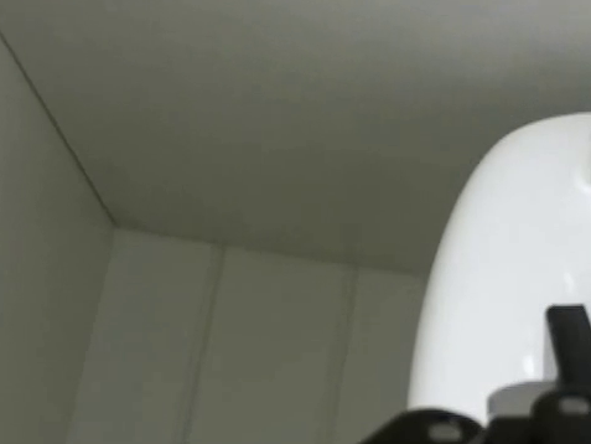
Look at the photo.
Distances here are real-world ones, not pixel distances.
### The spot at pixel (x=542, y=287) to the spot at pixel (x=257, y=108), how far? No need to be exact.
14 centimetres

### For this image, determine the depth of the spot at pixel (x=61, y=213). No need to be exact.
35 centimetres

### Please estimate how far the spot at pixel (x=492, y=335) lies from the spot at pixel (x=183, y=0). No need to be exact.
12 centimetres

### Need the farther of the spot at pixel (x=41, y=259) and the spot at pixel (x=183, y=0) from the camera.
the spot at pixel (x=41, y=259)

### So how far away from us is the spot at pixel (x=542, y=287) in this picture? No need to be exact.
17 centimetres

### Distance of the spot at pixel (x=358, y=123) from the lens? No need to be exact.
28 centimetres

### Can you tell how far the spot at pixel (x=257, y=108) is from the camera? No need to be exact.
29 centimetres

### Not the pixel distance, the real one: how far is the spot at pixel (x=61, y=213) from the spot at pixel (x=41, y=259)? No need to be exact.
2 centimetres

